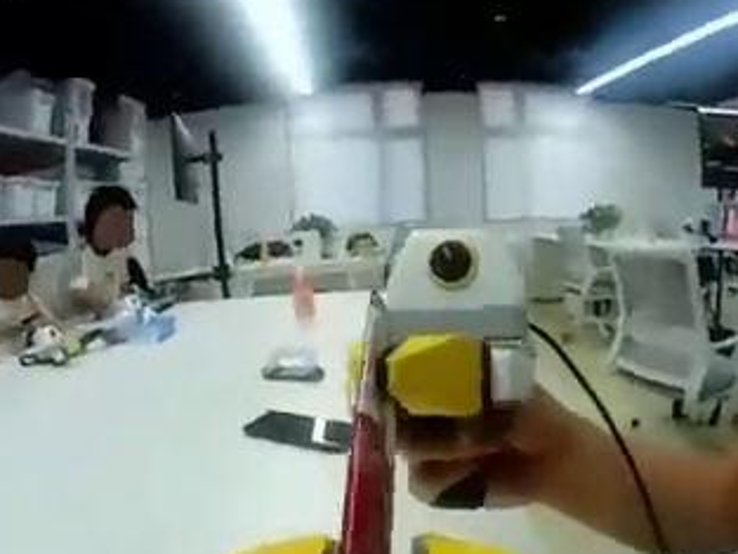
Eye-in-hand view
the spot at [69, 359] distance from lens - 1.091 m
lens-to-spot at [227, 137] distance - 5.126 m
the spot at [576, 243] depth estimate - 3.954 m
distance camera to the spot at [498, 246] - 0.254 m
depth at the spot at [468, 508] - 0.255 m
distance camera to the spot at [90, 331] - 1.181 m
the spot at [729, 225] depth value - 2.378 m
